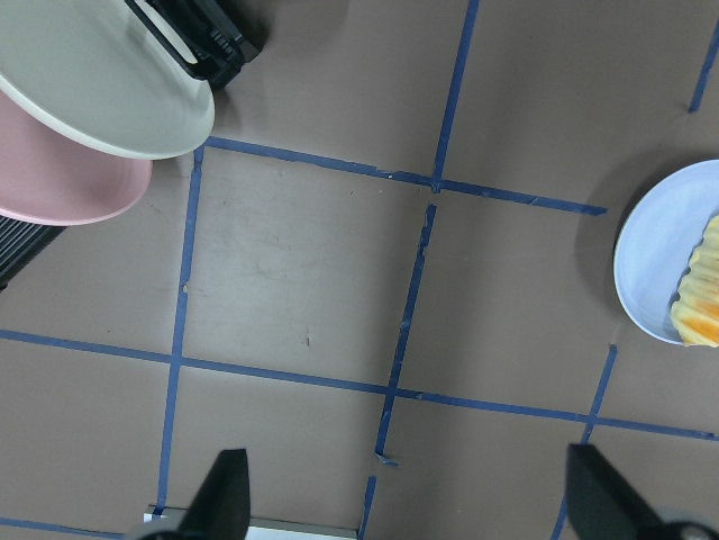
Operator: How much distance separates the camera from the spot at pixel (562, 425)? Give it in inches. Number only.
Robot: 24.3
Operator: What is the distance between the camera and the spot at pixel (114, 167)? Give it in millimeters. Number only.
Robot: 467
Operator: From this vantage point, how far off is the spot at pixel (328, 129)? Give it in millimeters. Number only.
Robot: 521
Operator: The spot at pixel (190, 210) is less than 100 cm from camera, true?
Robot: yep
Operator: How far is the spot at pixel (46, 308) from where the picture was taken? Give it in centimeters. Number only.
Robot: 55.3
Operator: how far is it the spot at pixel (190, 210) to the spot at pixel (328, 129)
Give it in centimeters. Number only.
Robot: 16.4
